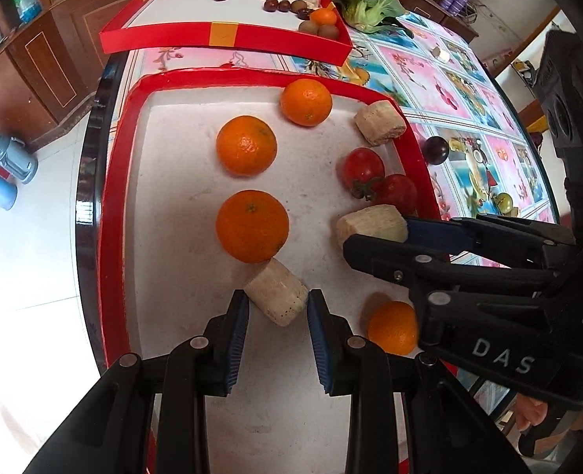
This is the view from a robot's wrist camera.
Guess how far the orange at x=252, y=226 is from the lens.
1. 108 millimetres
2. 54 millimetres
1. 108 millimetres
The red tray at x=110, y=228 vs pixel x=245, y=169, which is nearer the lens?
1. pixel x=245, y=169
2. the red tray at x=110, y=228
2. the red tray at x=110, y=228
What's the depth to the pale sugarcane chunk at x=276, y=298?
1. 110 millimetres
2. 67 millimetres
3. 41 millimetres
1. 110 millimetres
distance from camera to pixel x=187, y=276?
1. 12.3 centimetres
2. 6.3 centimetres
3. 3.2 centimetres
1. 12.3 centimetres
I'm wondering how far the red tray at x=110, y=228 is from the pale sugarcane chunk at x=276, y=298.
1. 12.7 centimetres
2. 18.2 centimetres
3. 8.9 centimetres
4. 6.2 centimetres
3. 8.9 centimetres
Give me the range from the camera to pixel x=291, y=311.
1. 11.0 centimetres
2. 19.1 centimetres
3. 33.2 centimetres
1. 11.0 centimetres
